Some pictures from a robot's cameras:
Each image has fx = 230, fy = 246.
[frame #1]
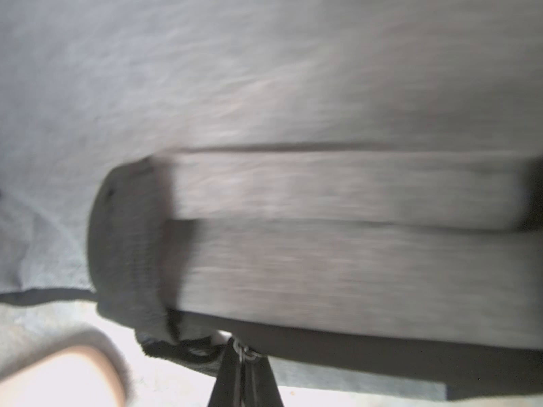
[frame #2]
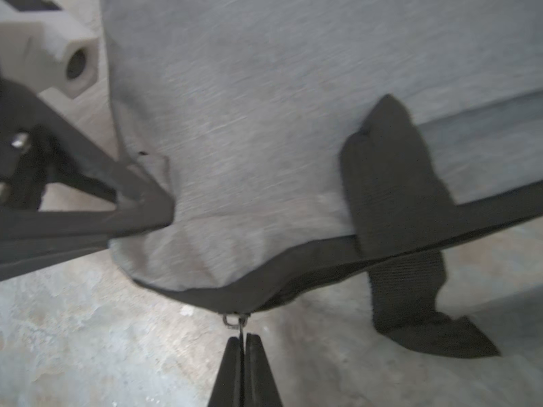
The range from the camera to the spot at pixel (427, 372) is 122 mm.
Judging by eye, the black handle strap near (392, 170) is 117 mm from the camera.
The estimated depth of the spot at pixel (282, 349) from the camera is 128 mm.
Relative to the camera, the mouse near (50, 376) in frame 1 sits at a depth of 111 mm.
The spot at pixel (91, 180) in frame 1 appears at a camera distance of 97 mm.
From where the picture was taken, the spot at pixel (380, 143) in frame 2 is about 118 mm away.
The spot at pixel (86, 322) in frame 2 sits 140 mm from the camera.
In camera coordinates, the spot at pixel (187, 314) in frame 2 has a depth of 136 mm.
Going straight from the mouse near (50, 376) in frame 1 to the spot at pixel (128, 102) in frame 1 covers 145 mm.
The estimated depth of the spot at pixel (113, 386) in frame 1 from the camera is 119 mm.
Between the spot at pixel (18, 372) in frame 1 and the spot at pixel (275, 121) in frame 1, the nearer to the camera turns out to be the spot at pixel (275, 121) in frame 1.
